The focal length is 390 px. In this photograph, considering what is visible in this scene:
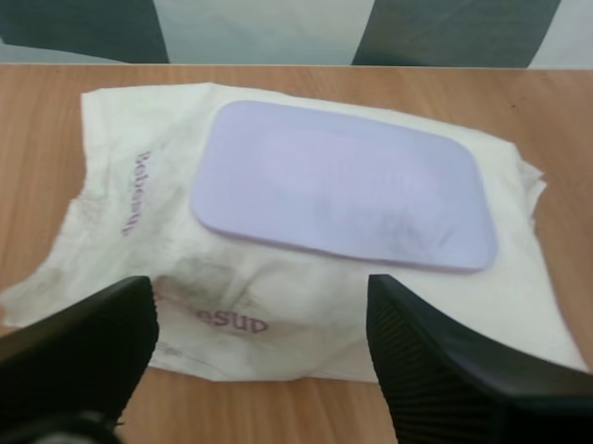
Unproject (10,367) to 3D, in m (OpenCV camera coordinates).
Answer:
(-0.047, 0.024, 0.064)

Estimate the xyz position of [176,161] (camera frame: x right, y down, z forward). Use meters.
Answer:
(-0.045, -0.023, 0.144)

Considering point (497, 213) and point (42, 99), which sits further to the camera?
point (42, 99)

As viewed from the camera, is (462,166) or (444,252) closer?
(444,252)

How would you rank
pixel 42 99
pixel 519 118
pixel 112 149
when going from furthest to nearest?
pixel 519 118, pixel 42 99, pixel 112 149

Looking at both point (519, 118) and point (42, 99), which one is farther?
point (519, 118)

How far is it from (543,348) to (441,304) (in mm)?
42

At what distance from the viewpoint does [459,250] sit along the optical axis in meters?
0.139

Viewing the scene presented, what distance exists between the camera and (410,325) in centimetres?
7.9

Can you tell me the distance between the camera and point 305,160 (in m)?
0.144

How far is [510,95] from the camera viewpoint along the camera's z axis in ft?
1.108

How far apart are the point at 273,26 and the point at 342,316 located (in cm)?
21.6

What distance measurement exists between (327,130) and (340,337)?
8.1cm

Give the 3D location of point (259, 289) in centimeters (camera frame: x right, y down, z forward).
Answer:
(-1.2, 2.2, 12.4)

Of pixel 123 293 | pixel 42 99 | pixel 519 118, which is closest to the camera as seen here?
pixel 123 293

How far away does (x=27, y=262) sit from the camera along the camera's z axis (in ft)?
0.587

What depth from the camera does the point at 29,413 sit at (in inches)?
2.68

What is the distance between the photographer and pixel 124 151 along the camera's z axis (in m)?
0.158

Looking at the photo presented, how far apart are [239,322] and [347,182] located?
0.209 feet

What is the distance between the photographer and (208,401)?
16.6cm

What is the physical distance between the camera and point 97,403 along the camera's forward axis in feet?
0.288

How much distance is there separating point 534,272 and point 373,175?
7.6 cm

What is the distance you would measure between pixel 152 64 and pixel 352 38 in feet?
0.466
